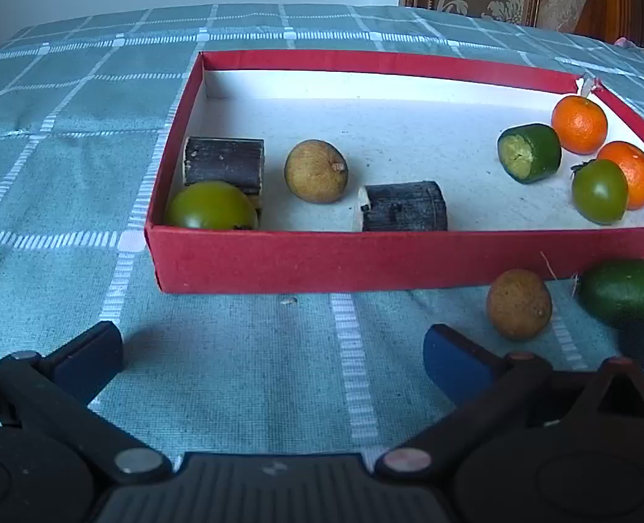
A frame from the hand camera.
Operator: Can you tell how far the green fruit at column 212, row 214 is from the camera?
Robot: 16.0 cm
Operator: Which is closer to the camera if you compare the spot at column 193, row 155 and the brown round fruit at column 519, row 303?
Robot: the brown round fruit at column 519, row 303
Operator: whats closer to the camera the red tray at column 410, row 265 or the spot at column 285, row 425
Robot: the spot at column 285, row 425
Operator: What is the depth value of the spot at column 580, row 300?
Robot: 17.6 cm
Operator: Which is farther from the spot the photo was taken from, the spot at column 494, row 300 or the spot at column 224, row 477?
Robot: the spot at column 494, row 300
Operator: What's the spatial distance between the green fruit at column 212, row 214 and the red tray at column 410, row 265?
Robot: 7.5 cm
Operator: What is the distance between the camera and the spot at column 632, row 136?
Robot: 28.2 cm
Operator: Does the spot at column 429, row 336 lie beyond 30 cm of the camera? (yes/no)
Robot: no
